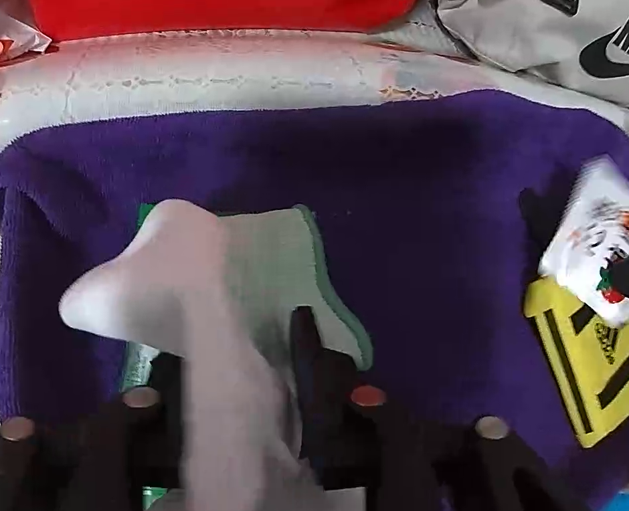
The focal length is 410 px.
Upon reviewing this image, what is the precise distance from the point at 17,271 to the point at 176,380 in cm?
6.7

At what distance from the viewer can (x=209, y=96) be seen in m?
0.143

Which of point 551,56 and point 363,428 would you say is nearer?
point 363,428

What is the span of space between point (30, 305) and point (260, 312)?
0.076 metres

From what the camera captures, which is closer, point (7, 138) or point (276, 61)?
point (7, 138)

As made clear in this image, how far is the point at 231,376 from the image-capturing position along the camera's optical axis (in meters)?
0.098

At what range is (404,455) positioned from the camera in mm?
69

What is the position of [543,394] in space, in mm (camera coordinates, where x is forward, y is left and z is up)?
(181, -121, -74)

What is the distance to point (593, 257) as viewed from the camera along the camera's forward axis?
167mm

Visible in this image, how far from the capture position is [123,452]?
0.063 metres

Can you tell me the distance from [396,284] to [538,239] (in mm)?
104

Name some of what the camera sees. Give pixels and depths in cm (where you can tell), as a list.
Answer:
- green packet [140, 364]
- purple towel [393, 185]: 18.6 cm

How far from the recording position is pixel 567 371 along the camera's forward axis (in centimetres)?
17.5

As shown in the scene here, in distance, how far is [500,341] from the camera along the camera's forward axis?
18.4 centimetres

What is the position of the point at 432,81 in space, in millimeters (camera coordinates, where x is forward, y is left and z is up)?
(178, -59, 80)

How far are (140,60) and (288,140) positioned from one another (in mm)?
70

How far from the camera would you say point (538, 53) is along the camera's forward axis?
22.4 centimetres

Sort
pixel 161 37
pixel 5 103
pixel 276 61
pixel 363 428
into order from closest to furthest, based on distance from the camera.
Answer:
pixel 363 428 → pixel 5 103 → pixel 276 61 → pixel 161 37
